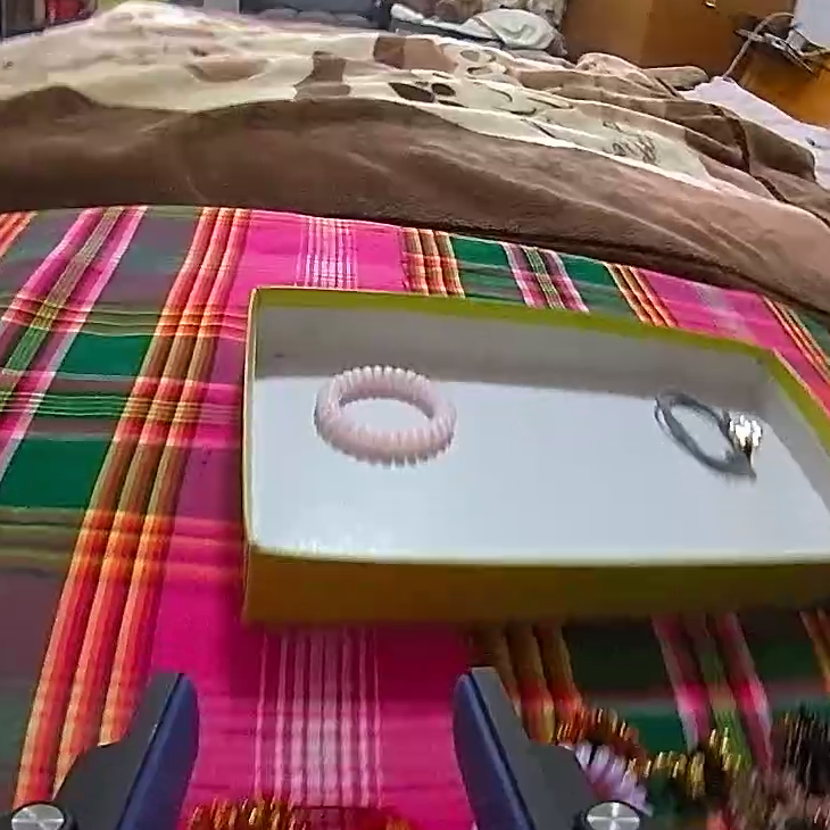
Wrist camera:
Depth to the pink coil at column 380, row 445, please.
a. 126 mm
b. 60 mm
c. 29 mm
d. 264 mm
d
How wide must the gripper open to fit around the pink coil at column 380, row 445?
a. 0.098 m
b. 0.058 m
b
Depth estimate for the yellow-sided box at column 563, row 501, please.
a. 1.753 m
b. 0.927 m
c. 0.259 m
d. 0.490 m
c
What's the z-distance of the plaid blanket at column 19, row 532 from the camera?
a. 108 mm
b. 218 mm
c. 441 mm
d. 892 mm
b
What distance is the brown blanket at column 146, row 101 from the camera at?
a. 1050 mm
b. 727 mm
b
